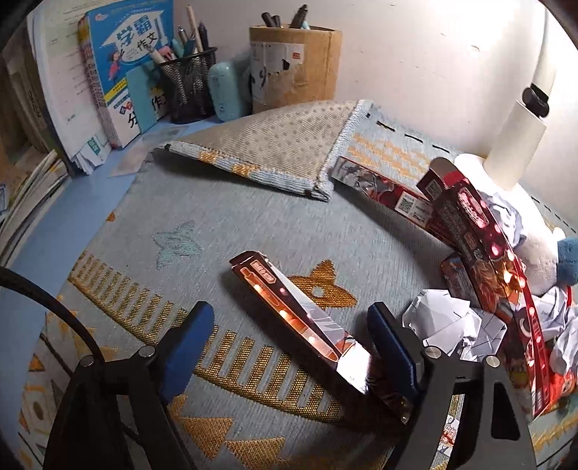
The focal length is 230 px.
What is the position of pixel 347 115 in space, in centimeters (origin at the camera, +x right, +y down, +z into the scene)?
(5.7, -11.6, 19.8)

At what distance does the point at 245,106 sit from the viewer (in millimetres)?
240

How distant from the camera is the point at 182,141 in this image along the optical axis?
0.552 ft

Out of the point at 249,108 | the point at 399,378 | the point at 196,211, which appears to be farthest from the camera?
the point at 249,108

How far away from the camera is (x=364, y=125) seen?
0.783 ft

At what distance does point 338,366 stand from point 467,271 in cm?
9.1

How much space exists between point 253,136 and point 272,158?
2.7 centimetres

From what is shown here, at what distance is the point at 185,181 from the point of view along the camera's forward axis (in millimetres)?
186

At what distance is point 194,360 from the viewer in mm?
83

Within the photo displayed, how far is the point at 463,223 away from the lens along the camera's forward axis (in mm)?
102

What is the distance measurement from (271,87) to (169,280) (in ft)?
0.625

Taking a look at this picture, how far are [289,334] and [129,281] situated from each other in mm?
111

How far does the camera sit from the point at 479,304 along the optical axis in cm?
9.2

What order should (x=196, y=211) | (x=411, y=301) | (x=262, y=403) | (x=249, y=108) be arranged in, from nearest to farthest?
1. (x=262, y=403)
2. (x=411, y=301)
3. (x=196, y=211)
4. (x=249, y=108)

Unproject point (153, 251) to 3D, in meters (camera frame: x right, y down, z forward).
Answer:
(-0.095, 0.011, 0.142)

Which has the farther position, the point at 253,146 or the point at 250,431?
the point at 253,146

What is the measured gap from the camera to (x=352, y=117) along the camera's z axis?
0.647ft

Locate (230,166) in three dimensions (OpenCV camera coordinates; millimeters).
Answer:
(-46, -54, 173)

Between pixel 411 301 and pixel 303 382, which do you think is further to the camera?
pixel 411 301

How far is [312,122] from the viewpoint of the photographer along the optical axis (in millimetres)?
191

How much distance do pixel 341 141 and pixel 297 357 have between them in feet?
0.587

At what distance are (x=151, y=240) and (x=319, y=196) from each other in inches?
5.07

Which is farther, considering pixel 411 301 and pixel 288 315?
pixel 411 301
